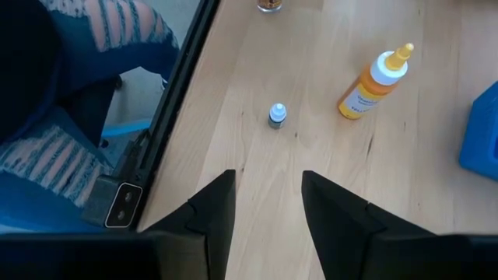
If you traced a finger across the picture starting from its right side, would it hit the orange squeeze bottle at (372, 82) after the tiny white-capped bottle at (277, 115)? no
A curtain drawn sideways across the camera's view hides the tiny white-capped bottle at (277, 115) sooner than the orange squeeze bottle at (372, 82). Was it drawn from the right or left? left
